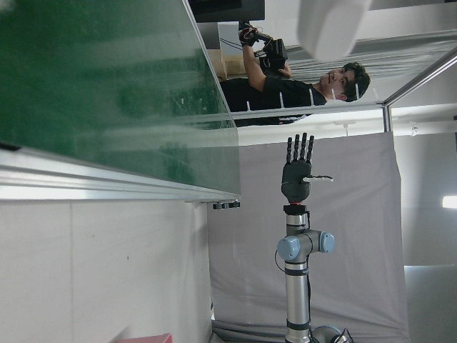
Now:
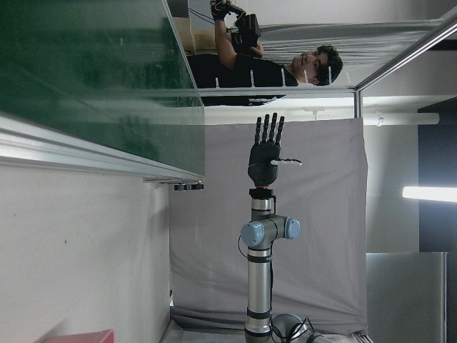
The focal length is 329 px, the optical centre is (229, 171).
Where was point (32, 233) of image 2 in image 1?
[105, 250]
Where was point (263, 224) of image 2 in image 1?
[299, 239]
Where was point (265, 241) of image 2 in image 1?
[301, 255]
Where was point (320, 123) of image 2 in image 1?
[349, 138]
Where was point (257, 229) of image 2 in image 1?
[293, 243]
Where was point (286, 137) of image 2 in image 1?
[317, 154]
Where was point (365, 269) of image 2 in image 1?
[404, 281]
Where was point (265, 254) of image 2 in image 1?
[301, 267]
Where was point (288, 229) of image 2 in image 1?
[323, 243]
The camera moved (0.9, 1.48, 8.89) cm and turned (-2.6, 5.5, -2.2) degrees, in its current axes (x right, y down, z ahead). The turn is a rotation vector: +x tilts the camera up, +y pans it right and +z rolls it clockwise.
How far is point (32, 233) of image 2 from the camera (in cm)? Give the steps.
Match in image 1: (105, 250)
Lens distortion: small
Without the rotation = (105, 250) rotated by (2.6, -5.5, 2.2) degrees = (66, 232)
Parallax in x = 66 - 32 = 34 px
Pixels from centre = 66 - 229 = -163 px
Depth = (focal length × move right - pixels from centre × move ahead) / parallax = (329 × 0.9 - (-163) × 8.89) / 34 = (296.1 - (-1449.07)) / 34 = 1745.17 / 34 = 51.3 cm
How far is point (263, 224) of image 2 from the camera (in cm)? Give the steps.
Match in image 1: (299, 239)
Lens distortion: small
Without the rotation = (299, 239) rotated by (2.6, -5.5, 2.2) degrees = (264, 225)
Parallax in x = 264 - 263 = 1 px, too small to triangulate
Estimated depth ≈ 111.8 cm
